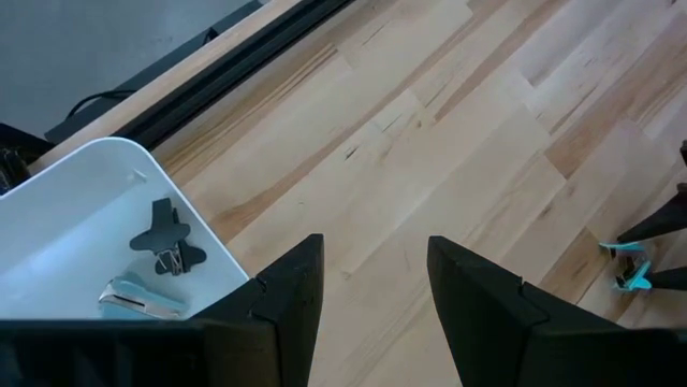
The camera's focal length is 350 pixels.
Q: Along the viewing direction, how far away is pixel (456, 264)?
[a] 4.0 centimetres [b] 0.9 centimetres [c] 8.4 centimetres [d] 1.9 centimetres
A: [c]
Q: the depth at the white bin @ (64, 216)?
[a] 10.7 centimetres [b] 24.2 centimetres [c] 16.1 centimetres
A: [b]
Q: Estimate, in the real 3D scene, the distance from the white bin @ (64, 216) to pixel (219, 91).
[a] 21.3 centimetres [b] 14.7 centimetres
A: [b]
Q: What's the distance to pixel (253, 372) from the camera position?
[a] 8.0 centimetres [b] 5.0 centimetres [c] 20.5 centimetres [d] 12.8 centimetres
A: [b]
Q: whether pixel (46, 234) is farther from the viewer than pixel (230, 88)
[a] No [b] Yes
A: [a]
